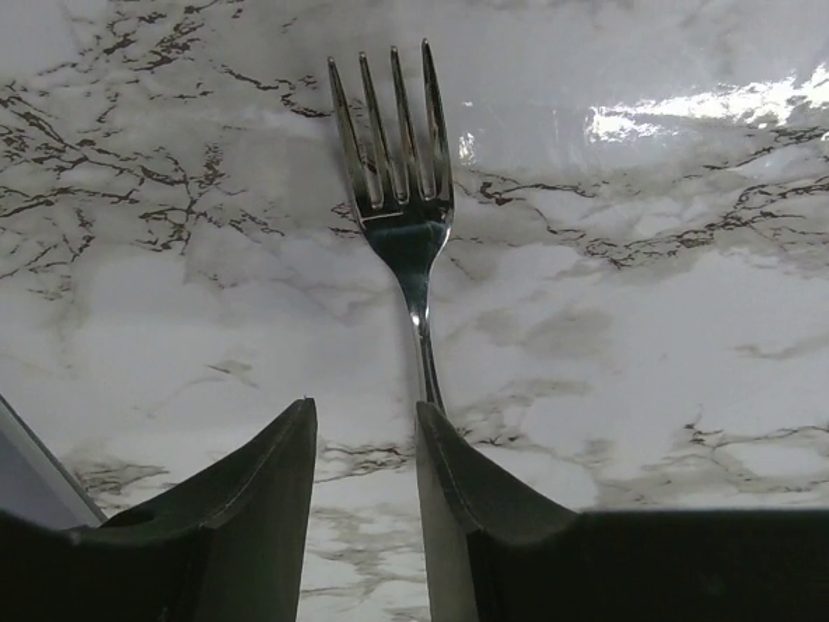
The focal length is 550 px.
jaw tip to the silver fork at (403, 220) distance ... 53 millimeters
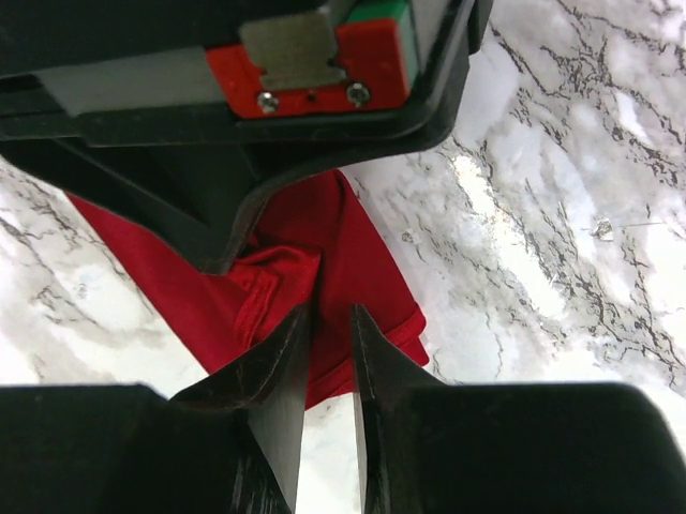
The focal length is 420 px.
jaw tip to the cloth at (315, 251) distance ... 24 millimeters
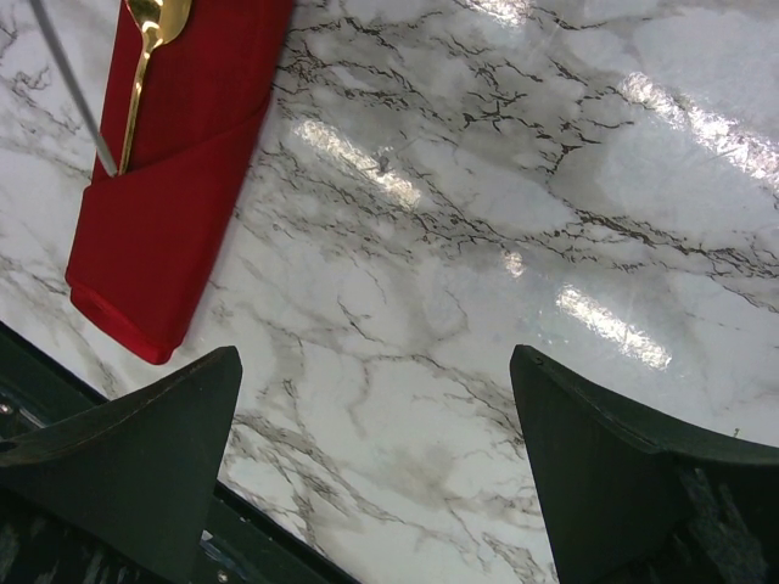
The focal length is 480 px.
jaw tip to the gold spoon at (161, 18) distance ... 179 millimeters
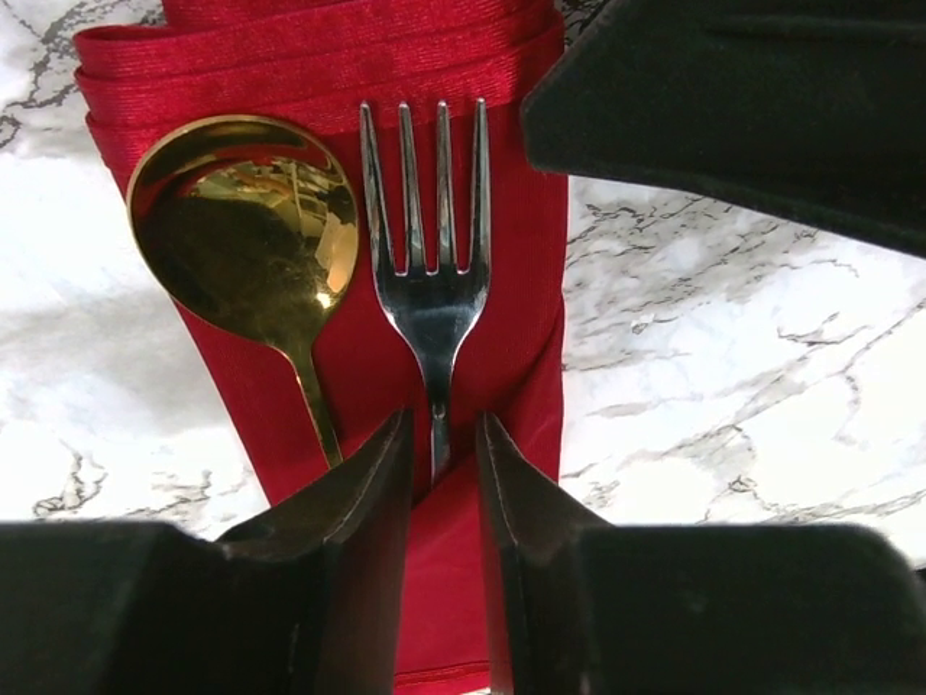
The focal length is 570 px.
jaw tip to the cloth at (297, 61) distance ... 92 millimeters
